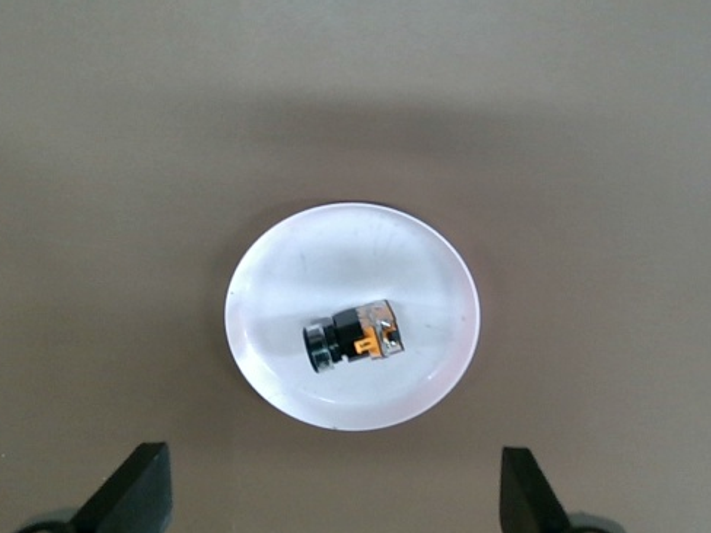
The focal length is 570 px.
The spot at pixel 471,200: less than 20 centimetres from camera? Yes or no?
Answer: no
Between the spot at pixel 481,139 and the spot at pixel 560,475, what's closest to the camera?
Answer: spot at pixel 481,139
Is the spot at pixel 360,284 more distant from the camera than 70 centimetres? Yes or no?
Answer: no
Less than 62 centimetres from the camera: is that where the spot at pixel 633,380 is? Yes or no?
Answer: yes
